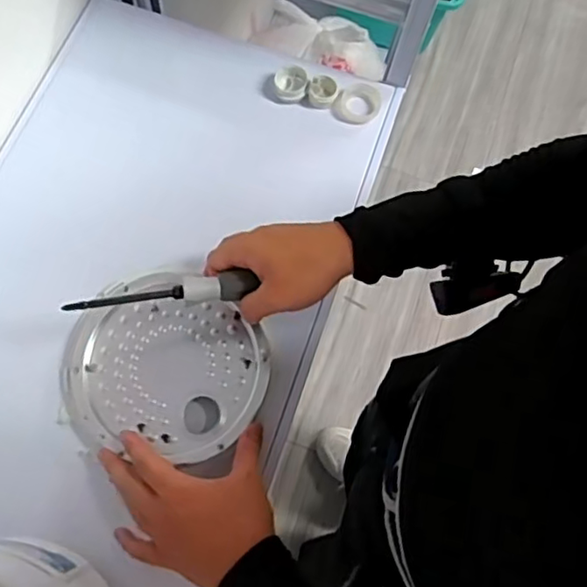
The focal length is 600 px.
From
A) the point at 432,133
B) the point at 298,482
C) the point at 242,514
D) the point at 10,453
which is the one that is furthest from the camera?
the point at 432,133

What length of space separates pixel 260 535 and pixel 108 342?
0.770ft

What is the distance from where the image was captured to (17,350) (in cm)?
57.3

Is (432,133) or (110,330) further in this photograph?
(432,133)

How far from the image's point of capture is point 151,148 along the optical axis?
0.707m

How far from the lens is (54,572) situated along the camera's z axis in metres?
0.438

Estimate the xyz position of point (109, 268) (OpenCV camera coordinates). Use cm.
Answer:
(-20.8, -2.9, 67.1)

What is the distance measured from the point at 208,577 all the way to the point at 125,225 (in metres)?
0.396

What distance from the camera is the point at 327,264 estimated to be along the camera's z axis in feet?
1.589

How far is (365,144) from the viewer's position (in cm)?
69.9

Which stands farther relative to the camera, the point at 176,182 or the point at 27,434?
the point at 176,182

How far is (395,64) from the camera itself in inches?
26.98

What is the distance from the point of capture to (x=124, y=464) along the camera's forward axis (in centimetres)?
53.2

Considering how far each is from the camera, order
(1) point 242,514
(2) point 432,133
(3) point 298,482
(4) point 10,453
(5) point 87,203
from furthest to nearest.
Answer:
1. (2) point 432,133
2. (3) point 298,482
3. (5) point 87,203
4. (4) point 10,453
5. (1) point 242,514

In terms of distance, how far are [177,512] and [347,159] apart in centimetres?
43.7

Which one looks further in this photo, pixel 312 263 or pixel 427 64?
pixel 427 64

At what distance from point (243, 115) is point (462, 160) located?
132.9cm

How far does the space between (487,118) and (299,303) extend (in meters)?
1.626

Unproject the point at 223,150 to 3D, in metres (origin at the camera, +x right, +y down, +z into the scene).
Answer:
(-0.085, -0.175, 0.719)

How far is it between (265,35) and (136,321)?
3.717 ft

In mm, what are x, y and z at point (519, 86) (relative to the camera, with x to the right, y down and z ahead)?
(737, -678, 1946)

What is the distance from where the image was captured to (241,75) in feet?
2.342

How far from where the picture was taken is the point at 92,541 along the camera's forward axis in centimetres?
54.3
